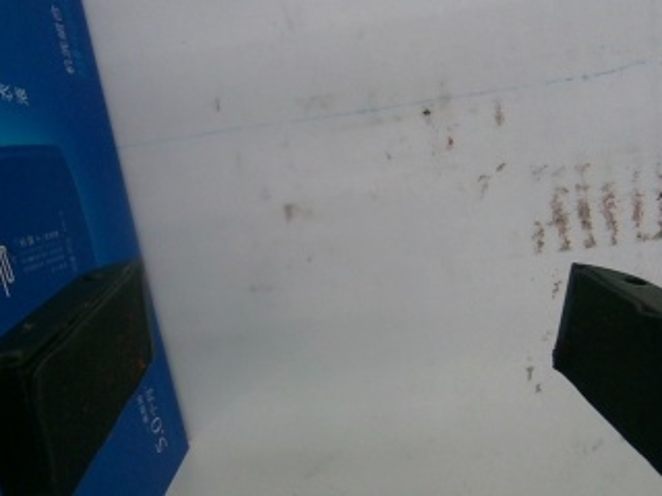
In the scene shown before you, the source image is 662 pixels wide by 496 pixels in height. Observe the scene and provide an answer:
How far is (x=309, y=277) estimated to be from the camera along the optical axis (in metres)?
0.219

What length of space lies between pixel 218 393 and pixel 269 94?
152 mm

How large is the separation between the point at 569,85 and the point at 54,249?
0.715 feet

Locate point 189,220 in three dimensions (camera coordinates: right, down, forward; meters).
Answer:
(-0.068, -0.013, 0.213)

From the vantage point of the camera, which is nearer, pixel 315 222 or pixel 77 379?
pixel 77 379

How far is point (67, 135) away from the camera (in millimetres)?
164

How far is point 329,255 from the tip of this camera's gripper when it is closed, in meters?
0.103

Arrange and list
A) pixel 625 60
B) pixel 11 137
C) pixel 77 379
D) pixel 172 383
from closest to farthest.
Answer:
1. pixel 77 379
2. pixel 11 137
3. pixel 625 60
4. pixel 172 383

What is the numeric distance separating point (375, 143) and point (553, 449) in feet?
0.598

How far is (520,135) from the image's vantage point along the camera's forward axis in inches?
8.11

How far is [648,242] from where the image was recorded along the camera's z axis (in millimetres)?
216

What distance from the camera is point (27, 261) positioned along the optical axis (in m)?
0.133

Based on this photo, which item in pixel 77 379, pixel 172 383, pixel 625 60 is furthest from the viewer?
pixel 172 383

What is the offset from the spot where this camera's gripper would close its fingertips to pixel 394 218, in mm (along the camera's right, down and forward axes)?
(26, -22, 99)

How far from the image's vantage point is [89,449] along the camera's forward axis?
7.1 cm

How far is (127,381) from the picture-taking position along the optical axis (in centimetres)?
8.6

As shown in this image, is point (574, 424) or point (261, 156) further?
point (574, 424)

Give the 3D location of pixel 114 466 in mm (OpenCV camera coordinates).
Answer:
(-82, 83, 165)

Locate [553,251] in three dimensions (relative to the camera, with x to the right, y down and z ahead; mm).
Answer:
(104, 1, 217)

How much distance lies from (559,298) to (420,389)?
8.1 centimetres

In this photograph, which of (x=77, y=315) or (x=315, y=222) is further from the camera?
(x=315, y=222)

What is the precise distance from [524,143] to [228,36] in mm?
141

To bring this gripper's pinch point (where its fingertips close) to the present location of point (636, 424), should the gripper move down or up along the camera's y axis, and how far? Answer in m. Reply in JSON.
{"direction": "down", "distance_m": 0.021}

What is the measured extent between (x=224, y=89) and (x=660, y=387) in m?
0.188

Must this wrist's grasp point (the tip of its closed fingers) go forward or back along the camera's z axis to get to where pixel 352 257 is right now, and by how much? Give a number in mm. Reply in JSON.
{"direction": "forward", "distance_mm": 103}

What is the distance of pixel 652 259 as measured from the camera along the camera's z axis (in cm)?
21.7

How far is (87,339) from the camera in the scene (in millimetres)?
71
